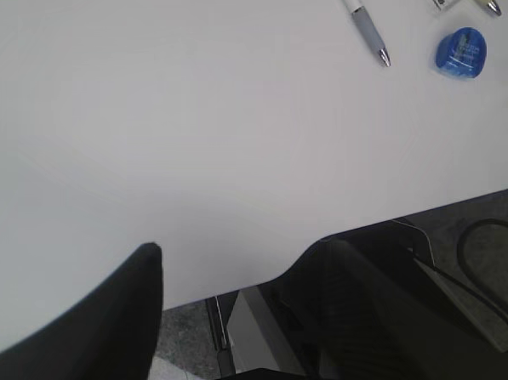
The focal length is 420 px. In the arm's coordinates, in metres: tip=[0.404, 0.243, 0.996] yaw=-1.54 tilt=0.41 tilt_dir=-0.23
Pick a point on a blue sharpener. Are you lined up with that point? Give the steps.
Blue sharpener: at (459, 52)
Spot straight below the gripper: (209, 207)
Error right in the image ≈ 0.210 m
Error up in the image ≈ 0.135 m
Image right, in the arm's axes = (cos(yaw), sin(yaw)) = (cos(-1.54), sin(-1.54)) = (0.031, -1.000)
Image up, in the arm's axes = (-sin(yaw), cos(yaw)) = (1.000, 0.031)
Move = error right × image right + error up × image up = 0.210 × (0.031, -1.000) + 0.135 × (1.000, 0.031) = (0.142, -0.206) m
New position = tip + move = (0.404, 0.243) + (0.142, -0.206) = (0.546, 0.037) m
Length of the move = √(0.142² + (-0.206)²) = 0.250 m
Lined up (within 0.02 m)? 0.250 ≥ 0.02, so no
